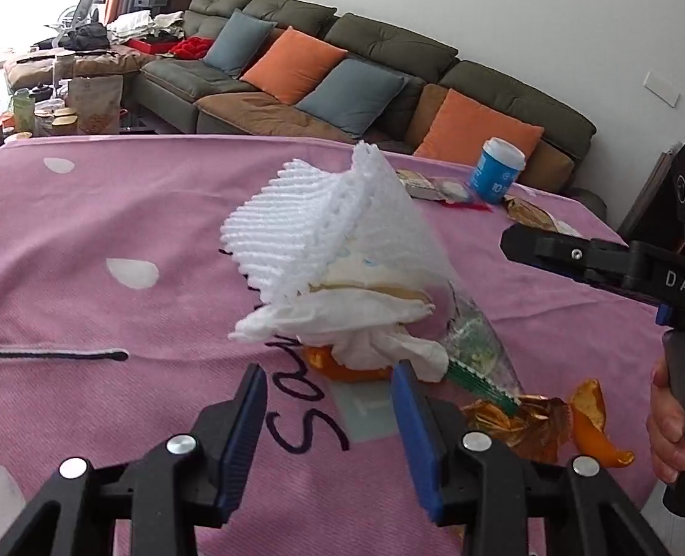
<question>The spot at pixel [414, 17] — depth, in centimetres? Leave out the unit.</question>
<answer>150.9</answer>
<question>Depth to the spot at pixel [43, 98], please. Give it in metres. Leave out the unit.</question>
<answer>0.927</answer>
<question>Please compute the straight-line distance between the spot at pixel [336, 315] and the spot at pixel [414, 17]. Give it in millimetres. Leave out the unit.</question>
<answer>1911</answer>
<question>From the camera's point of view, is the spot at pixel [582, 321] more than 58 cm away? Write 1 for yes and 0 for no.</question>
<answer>0</answer>
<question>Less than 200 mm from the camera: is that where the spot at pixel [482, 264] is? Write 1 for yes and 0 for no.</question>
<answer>0</answer>
